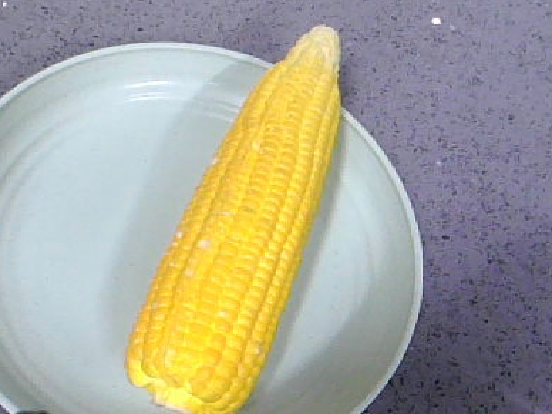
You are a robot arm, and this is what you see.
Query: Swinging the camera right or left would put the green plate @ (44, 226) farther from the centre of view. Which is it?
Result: right
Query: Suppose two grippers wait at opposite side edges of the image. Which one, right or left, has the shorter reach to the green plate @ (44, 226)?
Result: left
